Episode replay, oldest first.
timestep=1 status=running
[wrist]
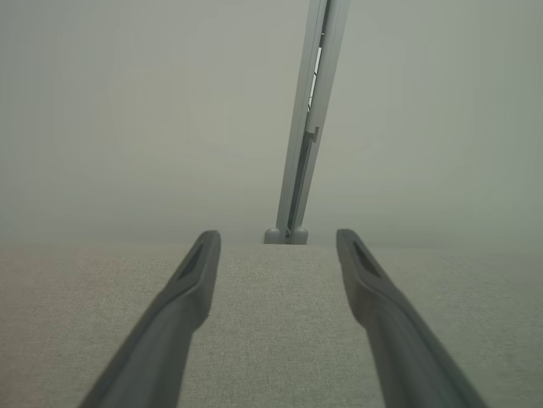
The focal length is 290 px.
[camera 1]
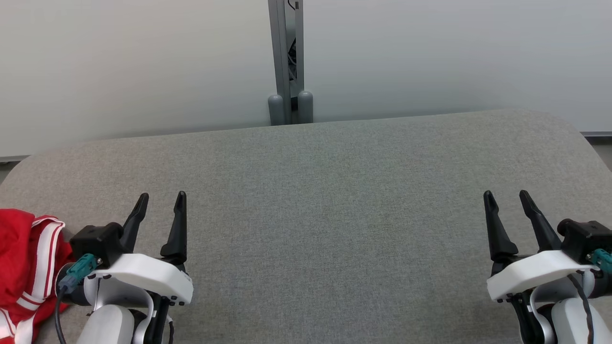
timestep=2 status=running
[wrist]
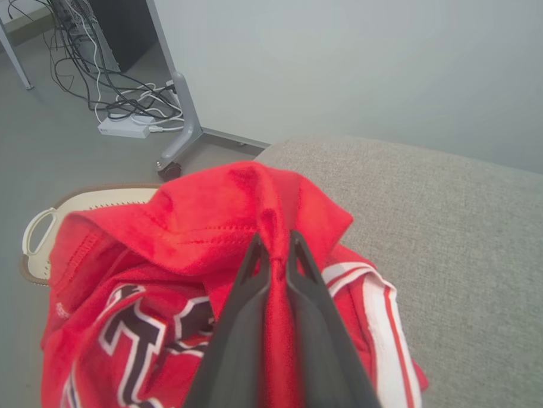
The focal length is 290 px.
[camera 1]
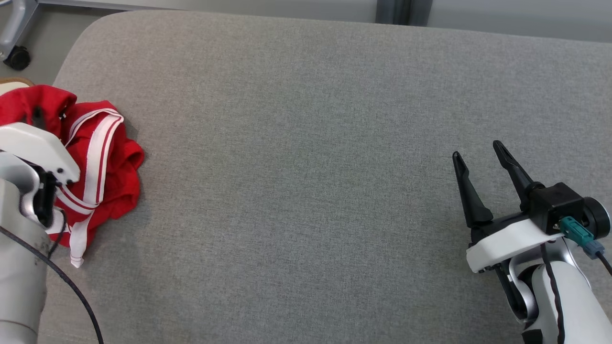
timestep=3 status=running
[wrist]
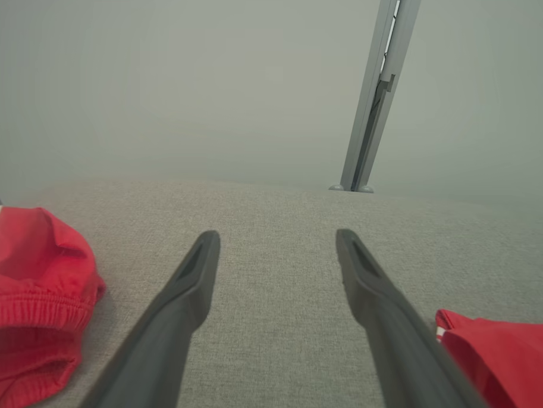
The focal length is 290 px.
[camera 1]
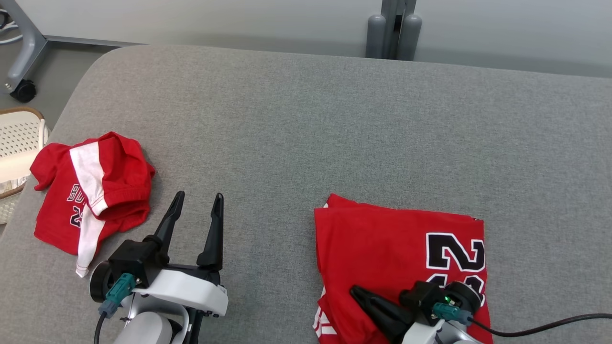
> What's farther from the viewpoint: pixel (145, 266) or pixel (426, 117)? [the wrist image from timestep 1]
My answer is pixel (426, 117).
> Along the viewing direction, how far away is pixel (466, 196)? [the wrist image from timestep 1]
759 millimeters from the camera.
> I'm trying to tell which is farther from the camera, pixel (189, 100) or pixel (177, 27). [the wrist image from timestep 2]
Probably pixel (189, 100).
